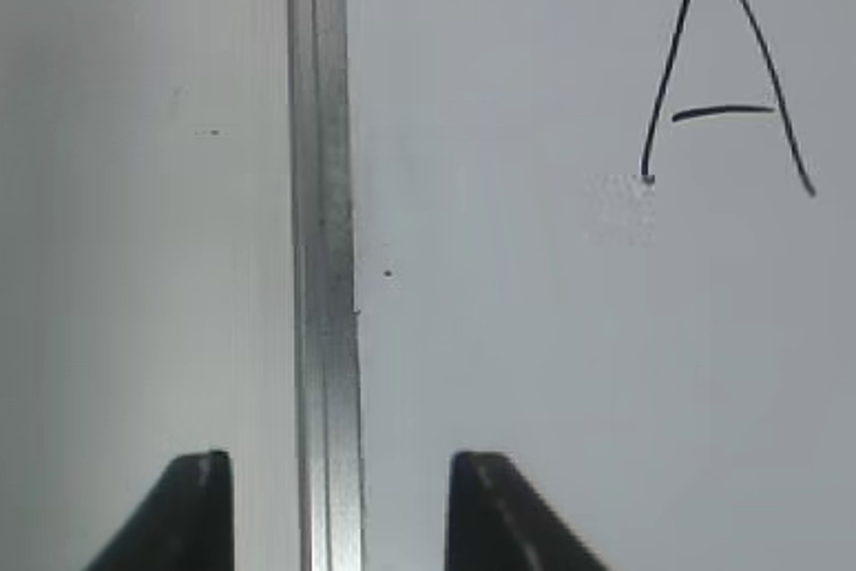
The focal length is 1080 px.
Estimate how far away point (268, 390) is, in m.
0.35
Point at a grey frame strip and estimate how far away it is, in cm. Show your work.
Position in the image: (328, 348)
Edges: (296, 281), (352, 280)
Span in the image = sqrt((352 - 296)**2 + (281 - 280)**2) = 56 px
Real span ~ 1.8 cm
Depth = focal length * real span / span in the image = 1080 * 1.8 / 56 = 34.7 cm
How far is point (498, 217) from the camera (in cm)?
36.4
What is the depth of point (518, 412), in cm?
35.6
